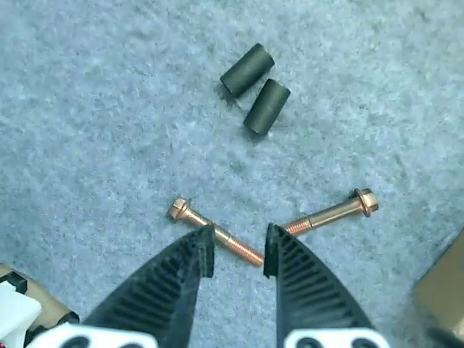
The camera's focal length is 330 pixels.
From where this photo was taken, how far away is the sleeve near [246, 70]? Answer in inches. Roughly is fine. 8
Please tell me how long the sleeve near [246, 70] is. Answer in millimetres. 34
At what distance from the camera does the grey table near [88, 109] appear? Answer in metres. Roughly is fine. 0.23
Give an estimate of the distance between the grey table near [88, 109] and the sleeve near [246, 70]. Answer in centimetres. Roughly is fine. 12
